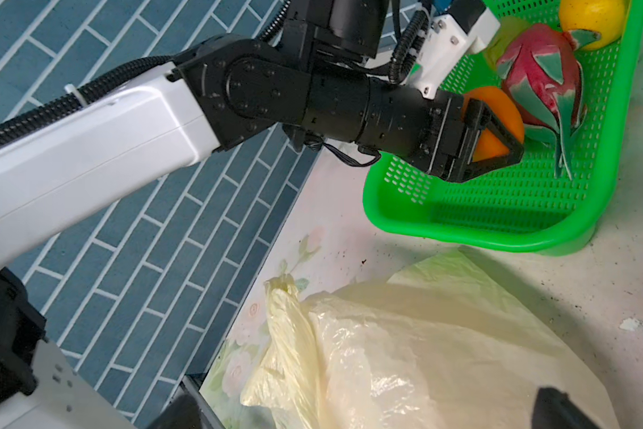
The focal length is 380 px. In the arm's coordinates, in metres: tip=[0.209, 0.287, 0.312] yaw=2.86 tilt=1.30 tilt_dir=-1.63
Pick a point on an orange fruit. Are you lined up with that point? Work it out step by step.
Orange fruit: at (490, 145)
Spot straight below the gripper: below the picture
Offset right in the picture ~ 0.022 m
Offset up in the picture ~ 0.221 m
Picture right, in the arm's axes = (cos(yaw), sin(yaw)) = (cos(2.86), sin(2.86)) = (-0.961, 0.278)
Picture up, in the arm's axes = (-sin(yaw), cos(yaw)) = (-0.278, -0.961)
Move = offset right * picture right + offset up * picture up = 0.022 * (-0.961, 0.278) + 0.221 * (-0.278, -0.961) = (-0.083, -0.206) m
New position = tip + move = (0.209, 0.287) + (-0.083, -0.206) = (0.126, 0.081) m
Length of the move = sqrt((-0.083)**2 + (-0.206)**2) = 0.222 m
Lined up (within 0.02 m)? 0.222 >= 0.02, so no
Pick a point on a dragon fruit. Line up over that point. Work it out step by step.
Dragon fruit: at (539, 67)
Spot straight below the gripper: below the picture
Offset right in the picture ~ 0.085 m
Offset up in the picture ~ 0.341 m
Picture right, in the arm's axes = (cos(yaw), sin(yaw)) = (cos(2.86), sin(2.86)) = (-0.961, 0.278)
Picture up, in the arm's axes = (-sin(yaw), cos(yaw)) = (-0.278, -0.961)
Move = offset right * picture right + offset up * picture up = 0.085 * (-0.961, 0.278) + 0.341 * (-0.278, -0.961) = (-0.176, -0.304) m
New position = tip + move = (0.209, 0.287) + (-0.176, -0.304) = (0.033, -0.017) m
Length of the move = sqrt((-0.176)**2 + (-0.304)**2) = 0.351 m
Already lined up (within 0.02 m)? 0.351 >= 0.02, so no
